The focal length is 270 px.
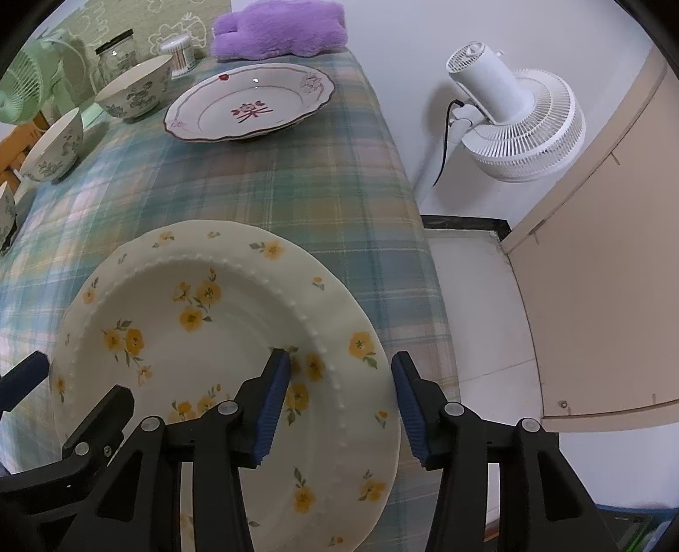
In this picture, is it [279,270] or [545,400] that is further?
[545,400]

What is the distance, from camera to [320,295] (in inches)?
4.71

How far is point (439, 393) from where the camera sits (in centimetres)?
8.5

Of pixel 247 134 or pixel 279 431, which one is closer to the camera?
pixel 279 431

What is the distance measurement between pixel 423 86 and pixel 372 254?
0.557 meters

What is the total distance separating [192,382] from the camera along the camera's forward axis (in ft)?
0.400

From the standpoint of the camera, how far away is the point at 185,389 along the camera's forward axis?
0.120m

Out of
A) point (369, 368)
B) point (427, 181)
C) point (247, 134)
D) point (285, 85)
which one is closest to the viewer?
point (369, 368)

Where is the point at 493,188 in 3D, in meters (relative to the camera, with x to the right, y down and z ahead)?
(0.571, -0.333, 0.841)

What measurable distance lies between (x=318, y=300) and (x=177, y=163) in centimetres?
21.0

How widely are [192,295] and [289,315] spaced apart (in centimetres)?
6.0

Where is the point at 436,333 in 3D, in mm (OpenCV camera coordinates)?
(62, 36, 160)

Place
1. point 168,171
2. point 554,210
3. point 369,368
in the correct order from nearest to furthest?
point 369,368 < point 168,171 < point 554,210

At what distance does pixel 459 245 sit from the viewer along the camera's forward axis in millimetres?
1077

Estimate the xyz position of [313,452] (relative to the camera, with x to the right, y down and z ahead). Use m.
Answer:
(-0.012, 0.081, 0.103)

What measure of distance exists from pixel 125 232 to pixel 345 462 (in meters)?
0.233

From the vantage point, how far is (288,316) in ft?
0.388

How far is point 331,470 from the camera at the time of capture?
0.093 metres

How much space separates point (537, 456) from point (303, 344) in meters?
0.103

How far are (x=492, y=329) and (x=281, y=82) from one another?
1.065m

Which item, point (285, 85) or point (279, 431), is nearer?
point (279, 431)

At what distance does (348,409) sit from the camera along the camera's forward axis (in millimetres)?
101

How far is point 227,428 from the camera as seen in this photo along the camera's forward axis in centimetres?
6.5
